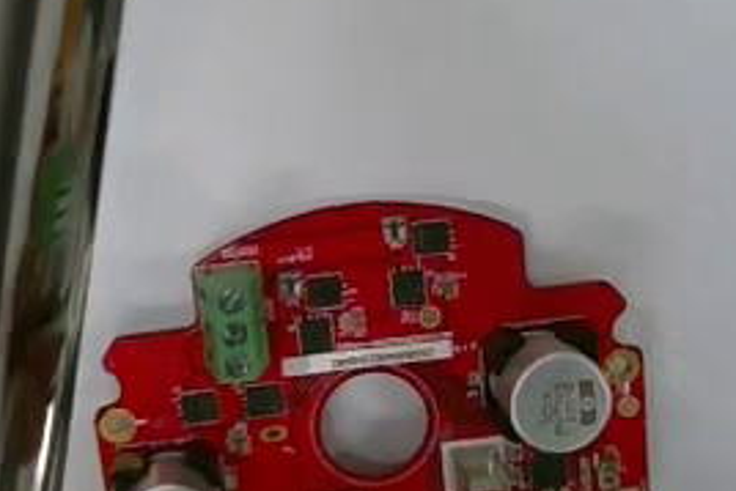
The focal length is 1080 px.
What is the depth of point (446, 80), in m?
0.169
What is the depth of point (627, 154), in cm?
17.4
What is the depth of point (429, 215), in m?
0.174
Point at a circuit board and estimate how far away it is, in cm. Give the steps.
Pixel: (369, 464)
Opposite edges: (104, 467), (644, 451)
Apparent size = sqrt((644 - 104)^2 + (467 - 451)^2) = 540 px
Physical size ≈ 9.1 cm
Distance from the camera = focal length * physical size / apparent size = 1080 * 9.1 / 540 = 18.2 cm
